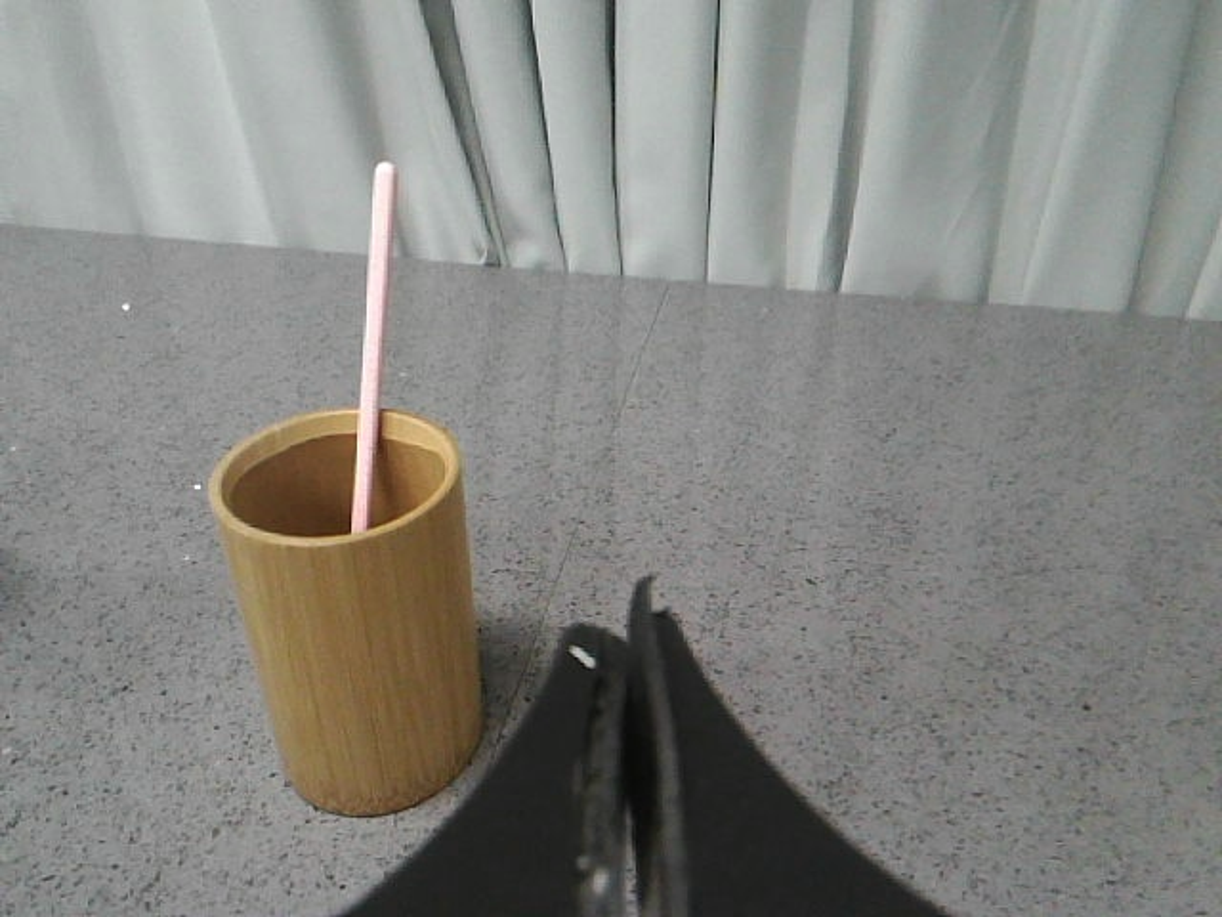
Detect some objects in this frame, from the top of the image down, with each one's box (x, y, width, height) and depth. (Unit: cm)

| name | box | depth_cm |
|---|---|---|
| white curtain | [0, 0, 1222, 319] | 66.7 |
| pink straw | [351, 162, 46, 371] | 33.8 |
| brown cup | [210, 411, 271, 405] | 31.0 |

